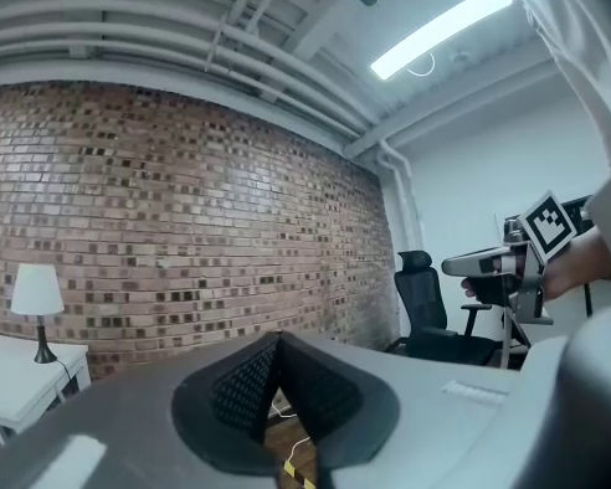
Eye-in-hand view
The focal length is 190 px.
Measured from the camera, is the surface at (x=368, y=302) farther than the surface at (x=231, y=99)? Write 1 for yes and 0 for no.
1
distance camera the surface at (x=160, y=178)
0.83 metres
Estimate the real-world distance between the surface at (x=231, y=99) and the surface at (x=368, y=302).
2.30 metres
Please tell me the depth of the surface at (x=379, y=178) as seen from the camera.
2.72 metres
How far from the camera would you say the surface at (x=263, y=272) is?
1.18 metres
what's the gap in depth from the surface at (x=237, y=92) to the surface at (x=335, y=72)
0.25 metres
How far off is the surface at (x=335, y=72) from the surface at (x=160, y=178)?
1.96 metres
Estimate the true distance between the surface at (x=237, y=92) and the surface at (x=263, y=272).
1.55 metres
